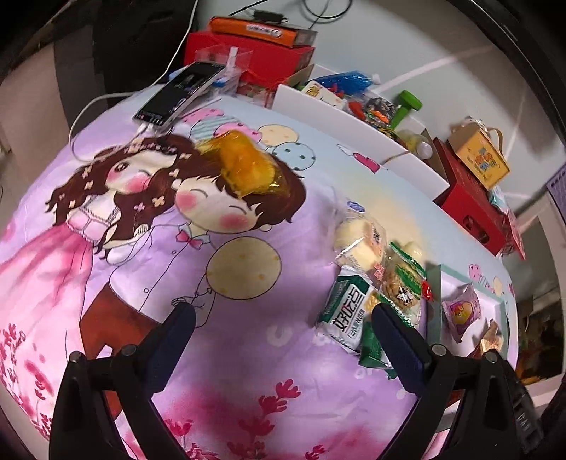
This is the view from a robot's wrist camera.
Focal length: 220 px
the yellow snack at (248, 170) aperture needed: 51 millimeters
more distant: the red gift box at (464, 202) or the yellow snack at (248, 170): The red gift box
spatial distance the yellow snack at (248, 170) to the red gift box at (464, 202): 528 millimeters
